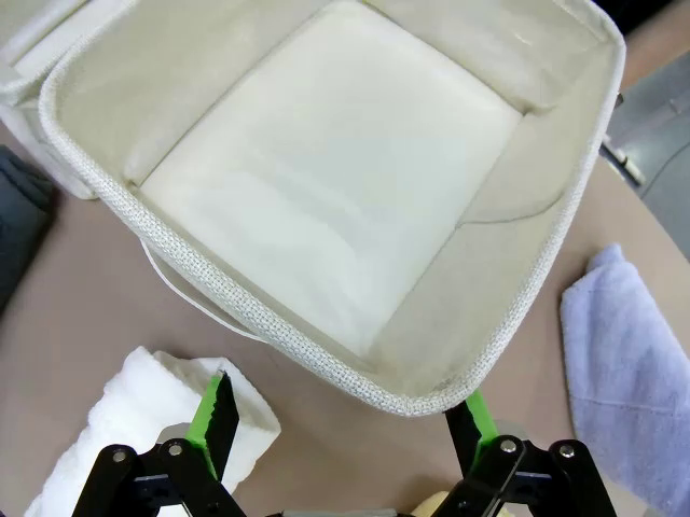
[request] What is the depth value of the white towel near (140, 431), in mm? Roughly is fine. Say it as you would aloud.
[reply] one hundred sixty-one millimetres
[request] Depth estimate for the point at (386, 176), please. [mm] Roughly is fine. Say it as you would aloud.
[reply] two hundred seventy-seven millimetres
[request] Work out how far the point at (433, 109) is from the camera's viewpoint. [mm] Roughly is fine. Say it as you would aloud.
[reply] two hundred ninety-four millimetres
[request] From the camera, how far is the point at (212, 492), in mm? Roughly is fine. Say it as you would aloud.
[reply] seventy-four millimetres
